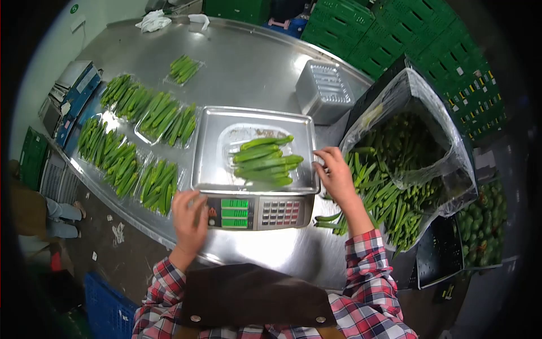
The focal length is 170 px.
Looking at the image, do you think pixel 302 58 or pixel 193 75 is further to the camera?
pixel 302 58

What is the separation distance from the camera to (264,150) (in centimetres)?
43.2

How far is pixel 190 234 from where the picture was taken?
0.28 m

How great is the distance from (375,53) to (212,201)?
6.543 ft

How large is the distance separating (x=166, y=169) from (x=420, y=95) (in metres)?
0.73

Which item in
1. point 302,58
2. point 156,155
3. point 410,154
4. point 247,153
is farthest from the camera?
point 302,58

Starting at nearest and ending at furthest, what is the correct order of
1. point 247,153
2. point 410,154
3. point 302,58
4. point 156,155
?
point 247,153 → point 156,155 → point 410,154 → point 302,58

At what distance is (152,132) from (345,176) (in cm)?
55.5

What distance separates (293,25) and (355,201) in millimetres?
2182

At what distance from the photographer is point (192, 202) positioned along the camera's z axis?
0.30 metres

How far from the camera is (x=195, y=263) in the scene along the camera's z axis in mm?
395

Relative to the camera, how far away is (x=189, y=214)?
28.7 centimetres

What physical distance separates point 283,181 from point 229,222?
188 millimetres

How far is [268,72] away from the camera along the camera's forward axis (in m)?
0.69

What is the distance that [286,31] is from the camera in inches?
64.89

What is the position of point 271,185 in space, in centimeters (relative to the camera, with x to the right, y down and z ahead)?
(-0.8, 3.7, 42.4)

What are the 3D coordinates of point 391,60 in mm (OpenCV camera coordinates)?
(1278, -1191, 1287)

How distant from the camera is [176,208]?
293mm

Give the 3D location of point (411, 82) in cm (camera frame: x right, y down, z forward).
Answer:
(35.6, -22.7, 30.2)

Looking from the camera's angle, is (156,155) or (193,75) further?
(193,75)

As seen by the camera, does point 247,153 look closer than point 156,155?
Yes

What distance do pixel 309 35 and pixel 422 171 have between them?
5.606 ft

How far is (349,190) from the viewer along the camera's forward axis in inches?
13.17
